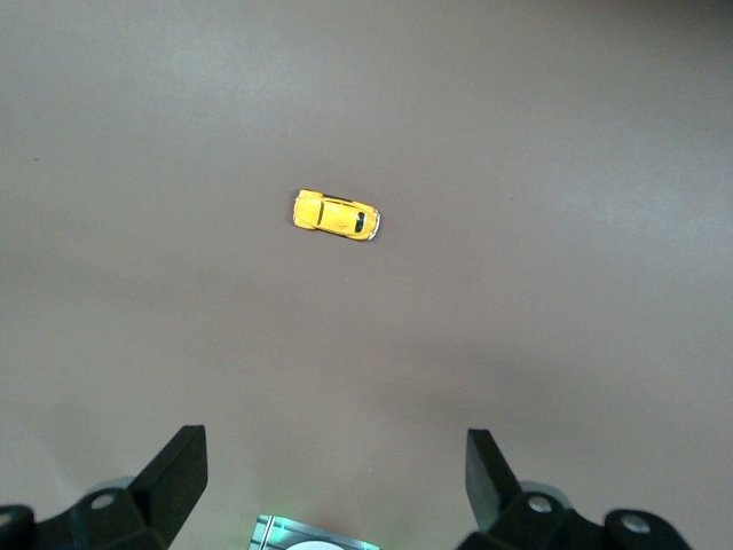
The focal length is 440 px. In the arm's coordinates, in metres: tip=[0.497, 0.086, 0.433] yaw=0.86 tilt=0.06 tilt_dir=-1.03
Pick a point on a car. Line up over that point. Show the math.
Car: pixel (347, 218)
Spot straight below the gripper: (363, 266)
Offset right in the image ≈ -0.018 m
Offset up in the image ≈ 0.066 m
Image right, in the arm's axes = (cos(yaw), sin(yaw)) = (cos(0.86), sin(0.86)) = (0.652, 0.758)
Image up, in the arm's axes = (-sin(yaw), cos(yaw)) = (-0.758, 0.652)
Move = offset right * image right + offset up * image up = -0.018 * (0.652, 0.758) + 0.066 * (-0.758, 0.652) = (-0.062, 0.029) m
Goal = tip + move = (0.497, 0.086) + (-0.062, 0.029) = (0.435, 0.115) m
Length of the move = sqrt((-0.062)^2 + 0.029^2) = 0.068 m
Lined up to begin with (within 0.02 m)? 0.068 >= 0.02, so no
